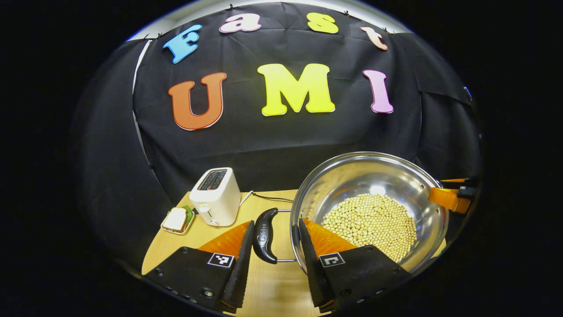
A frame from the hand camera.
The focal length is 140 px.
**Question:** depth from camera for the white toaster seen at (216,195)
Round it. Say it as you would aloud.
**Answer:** thirty-six centimetres

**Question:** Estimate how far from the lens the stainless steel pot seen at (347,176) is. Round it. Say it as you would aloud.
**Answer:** twenty-three centimetres

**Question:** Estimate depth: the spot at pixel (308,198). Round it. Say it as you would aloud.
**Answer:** eighteen centimetres

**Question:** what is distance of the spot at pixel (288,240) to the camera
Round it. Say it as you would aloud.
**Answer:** thirty-five centimetres

